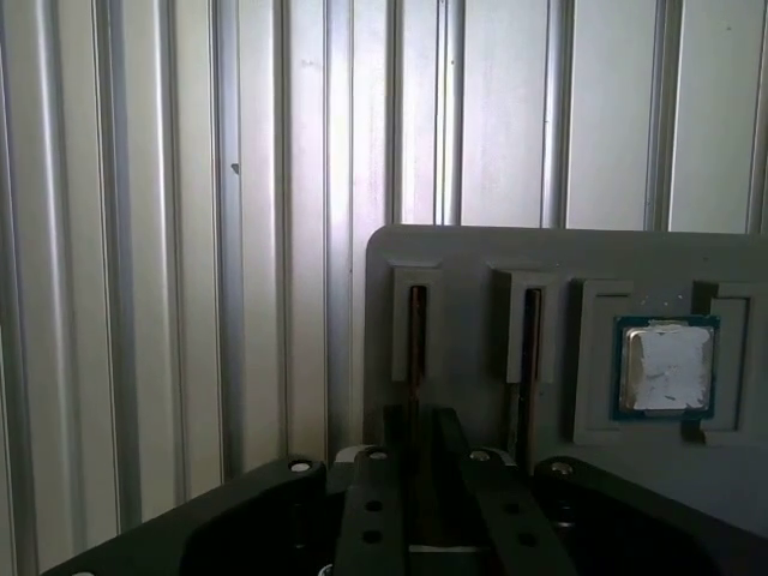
the square silver processor chip @ x=669, y=366 grip opening (cm)	3.2
the square silver processor chip @ x=669, y=366 / the ram @ x=417, y=337 distance (cm)	8.9
